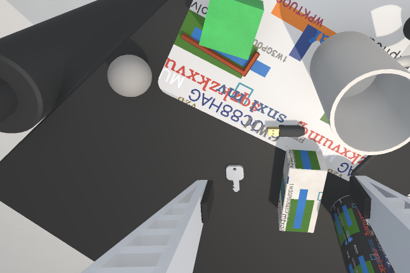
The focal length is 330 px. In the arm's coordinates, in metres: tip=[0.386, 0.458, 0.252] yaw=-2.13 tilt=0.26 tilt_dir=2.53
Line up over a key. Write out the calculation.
Key: at (235, 175)
Going straight down, the gripper lands at: (266, 46)
Offset right in the image: about -0.038 m
Offset up in the image: about -0.152 m
Image right, in the arm's axes = (cos(yaw), sin(yaw)) = (cos(-2.13), sin(-2.13)) = (-0.531, -0.848)
Image up, in the arm's axes = (-sin(yaw), cos(yaw)) = (0.848, -0.531)
Move = offset right * image right + offset up * image up = -0.038 * (-0.531, -0.848) + (-0.152) * (0.848, -0.531) = (-0.109, 0.113) m
Target = tip + move = (0.386, 0.458) + (-0.109, 0.113) = (0.277, 0.571) m
Length of the move = sqrt((-0.109)^2 + 0.113^2) = 0.157 m
Lined up to begin with (within 0.02 m)? 0.157 >= 0.02, so no
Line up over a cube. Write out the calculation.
Cube: at (231, 23)
Going straight down, the gripper lands at: (266, 46)
Offset right in the image: about -0.030 m
Offset up in the image: about 0.032 m
Image right, in the arm's axes = (cos(yaw), sin(yaw)) = (cos(-2.13), sin(-2.13)) = (-0.531, -0.848)
Image up, in the arm's axes = (-sin(yaw), cos(yaw)) = (0.848, -0.531)
Move = offset right * image right + offset up * image up = -0.030 * (-0.531, -0.848) + 0.032 * (0.848, -0.531) = (0.043, 0.008) m
Target = tip + move = (0.386, 0.458) + (0.043, 0.008) = (0.429, 0.466) m
Length of the move = sqrt(0.043^2 + 0.008^2) = 0.044 m
Lined up to begin with (within 0.02 m)? 0.044 >= 0.02, so no
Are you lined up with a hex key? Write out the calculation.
Hex key: at (221, 57)
Going straight down, the gripper lands at: (266, 46)
Offset right in the image: about -0.044 m
Offset up in the image: about -0.009 m
Image right, in the arm's axes = (cos(yaw), sin(yaw)) = (cos(-2.13), sin(-2.13)) = (-0.531, -0.848)
Image up, in the arm's axes = (-sin(yaw), cos(yaw)) = (0.848, -0.531)
Move = offset right * image right + offset up * image up = -0.044 * (-0.531, -0.848) + (-0.009) * (0.848, -0.531) = (0.016, 0.042) m
Target = tip + move = (0.386, 0.458) + (0.016, 0.042) = (0.402, 0.500) m
Length of the move = sqrt(0.016^2 + 0.042^2) = 0.045 m
Lined up (within 0.02 m)? 0.045 >= 0.02, so no
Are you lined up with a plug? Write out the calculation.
Plug: at (286, 130)
Going straight down, the gripper lands at: (266, 46)
Offset right in the image: about 0.021 m
Offset up in the image: about -0.087 m
Image right, in the arm's axes = (cos(yaw), sin(yaw)) = (cos(-2.13), sin(-2.13)) = (-0.531, -0.848)
Image up, in the arm's axes = (-sin(yaw), cos(yaw)) = (0.848, -0.531)
Move = offset right * image right + offset up * image up = 0.021 * (-0.531, -0.848) + (-0.087) * (0.848, -0.531) = (-0.085, 0.028) m
Target = tip + move = (0.386, 0.458) + (-0.085, 0.028) = (0.301, 0.486) m
Length of the move = sqrt((-0.085)^2 + 0.028^2) = 0.089 m
Lined up (within 0.02 m)? 0.089 >= 0.02, so no
